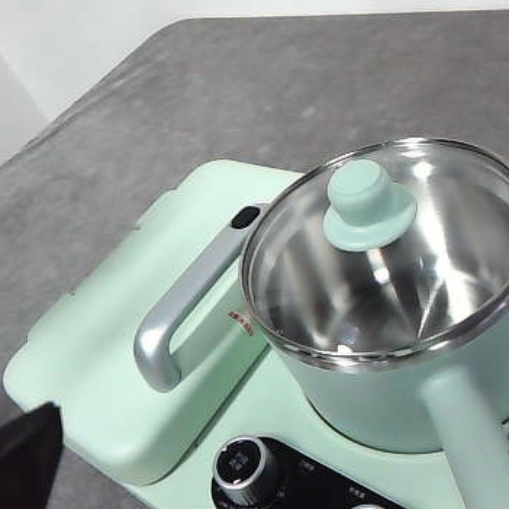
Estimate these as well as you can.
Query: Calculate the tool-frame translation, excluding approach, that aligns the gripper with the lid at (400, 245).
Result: 0.057 m right, 0.038 m down.
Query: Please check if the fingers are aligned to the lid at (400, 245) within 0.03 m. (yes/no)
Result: No.
